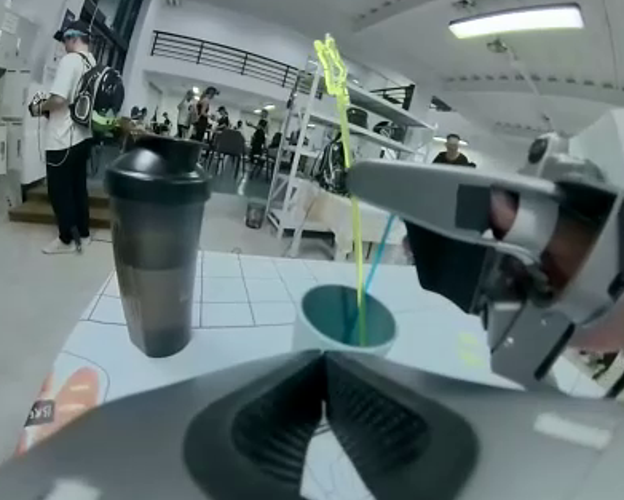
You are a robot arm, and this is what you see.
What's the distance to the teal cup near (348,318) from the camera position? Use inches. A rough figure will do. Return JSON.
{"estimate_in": 9}
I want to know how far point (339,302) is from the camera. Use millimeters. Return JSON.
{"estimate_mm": 217}
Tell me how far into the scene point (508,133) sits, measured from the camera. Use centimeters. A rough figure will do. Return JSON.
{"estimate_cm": 369}
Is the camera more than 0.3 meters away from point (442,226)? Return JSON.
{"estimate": false}
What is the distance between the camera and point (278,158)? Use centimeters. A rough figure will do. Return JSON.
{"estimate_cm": 278}
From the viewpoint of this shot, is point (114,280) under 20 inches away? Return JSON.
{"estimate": true}
